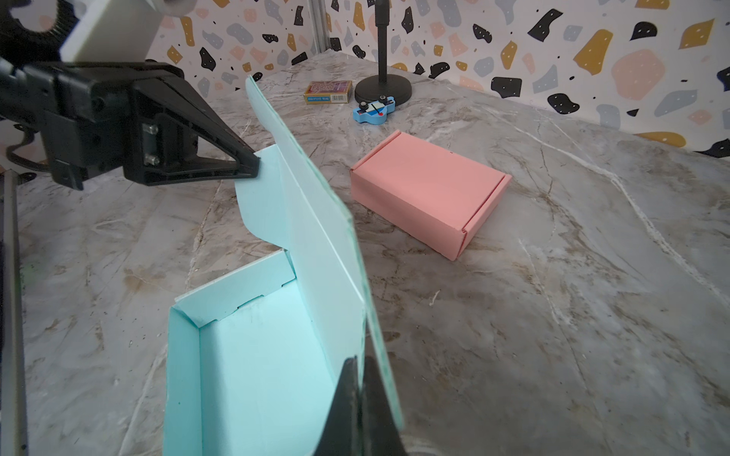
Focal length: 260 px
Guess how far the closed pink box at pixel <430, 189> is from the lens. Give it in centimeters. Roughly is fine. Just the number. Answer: 28
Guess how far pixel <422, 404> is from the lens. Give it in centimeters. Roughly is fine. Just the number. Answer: 19
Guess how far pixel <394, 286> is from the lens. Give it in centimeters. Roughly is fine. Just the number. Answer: 26
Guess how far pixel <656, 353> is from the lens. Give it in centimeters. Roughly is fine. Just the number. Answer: 20
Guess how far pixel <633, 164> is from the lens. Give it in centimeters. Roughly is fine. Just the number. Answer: 33
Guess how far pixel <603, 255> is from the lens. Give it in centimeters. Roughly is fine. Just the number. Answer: 26
